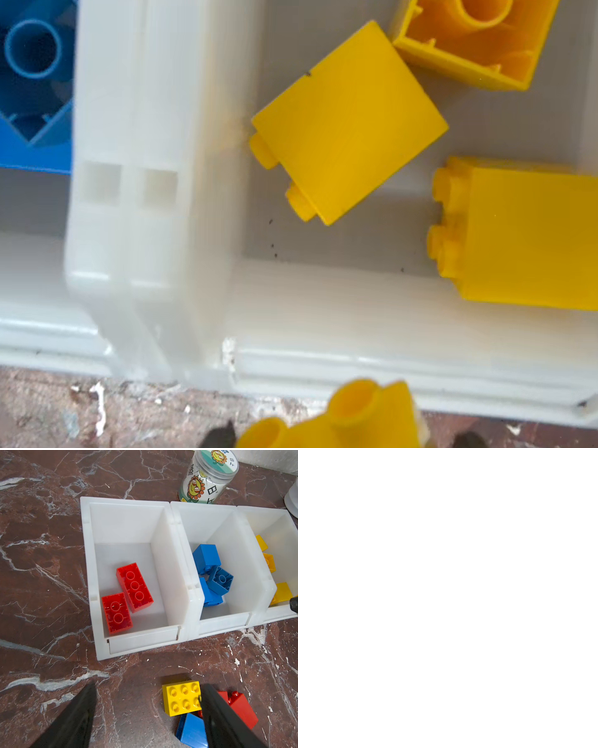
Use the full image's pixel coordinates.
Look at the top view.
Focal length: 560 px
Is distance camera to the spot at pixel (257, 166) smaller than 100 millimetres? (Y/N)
N

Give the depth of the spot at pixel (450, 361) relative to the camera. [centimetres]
around 13.8 centimetres

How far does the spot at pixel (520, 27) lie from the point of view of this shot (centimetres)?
around 12.3 centimetres

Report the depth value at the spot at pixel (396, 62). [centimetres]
around 13.3 centimetres

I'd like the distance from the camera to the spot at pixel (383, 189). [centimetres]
around 17.1 centimetres

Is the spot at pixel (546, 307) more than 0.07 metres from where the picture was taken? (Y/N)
Y

